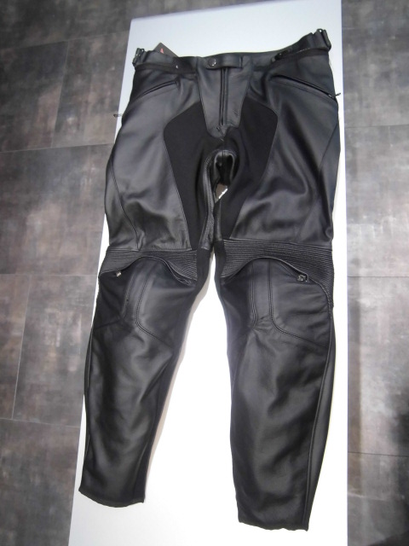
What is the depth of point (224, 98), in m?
0.987
